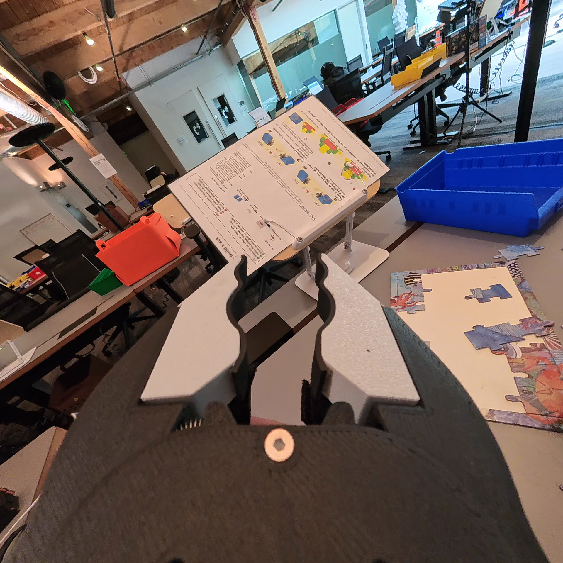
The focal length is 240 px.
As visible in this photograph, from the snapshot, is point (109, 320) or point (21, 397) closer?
point (109, 320)

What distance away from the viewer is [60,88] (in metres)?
4.226

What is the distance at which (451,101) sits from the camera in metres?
3.217

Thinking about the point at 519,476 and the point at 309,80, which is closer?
the point at 519,476

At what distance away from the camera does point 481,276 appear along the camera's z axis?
1.481 ft

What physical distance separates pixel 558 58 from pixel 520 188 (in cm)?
466.9

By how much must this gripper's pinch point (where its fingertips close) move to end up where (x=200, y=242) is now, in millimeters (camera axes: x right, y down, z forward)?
(-530, -241, 1386)

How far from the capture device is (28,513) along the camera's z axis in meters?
0.377

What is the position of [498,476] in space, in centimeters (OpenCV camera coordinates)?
(4.4, 4.0, 4.8)

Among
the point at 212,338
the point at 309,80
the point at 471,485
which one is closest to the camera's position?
the point at 471,485

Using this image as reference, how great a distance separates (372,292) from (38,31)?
600.8cm

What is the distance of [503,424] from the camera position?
11.56 inches

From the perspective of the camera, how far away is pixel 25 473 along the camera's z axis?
453 millimetres

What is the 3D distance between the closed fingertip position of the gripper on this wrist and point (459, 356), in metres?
0.376

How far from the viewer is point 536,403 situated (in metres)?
0.293

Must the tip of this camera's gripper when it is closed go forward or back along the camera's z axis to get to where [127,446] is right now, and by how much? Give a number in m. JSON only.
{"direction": "back", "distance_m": 0.099}

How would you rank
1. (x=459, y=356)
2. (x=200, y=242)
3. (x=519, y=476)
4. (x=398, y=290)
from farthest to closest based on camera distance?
(x=200, y=242) → (x=398, y=290) → (x=459, y=356) → (x=519, y=476)

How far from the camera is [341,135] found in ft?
1.901

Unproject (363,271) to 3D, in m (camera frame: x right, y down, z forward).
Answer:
(0.207, -0.026, 0.597)

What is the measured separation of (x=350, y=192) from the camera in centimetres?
54.3

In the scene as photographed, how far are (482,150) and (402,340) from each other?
0.789m

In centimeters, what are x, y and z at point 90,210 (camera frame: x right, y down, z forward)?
(-353.8, -131.5, 436.8)

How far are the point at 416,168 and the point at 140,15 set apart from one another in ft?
19.040

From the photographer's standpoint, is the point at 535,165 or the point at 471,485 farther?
the point at 535,165

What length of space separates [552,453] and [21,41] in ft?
20.707

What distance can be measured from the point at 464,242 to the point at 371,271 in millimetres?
207

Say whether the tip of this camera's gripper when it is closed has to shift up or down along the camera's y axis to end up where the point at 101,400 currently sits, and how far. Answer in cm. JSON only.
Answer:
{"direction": "down", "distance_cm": 4.6}
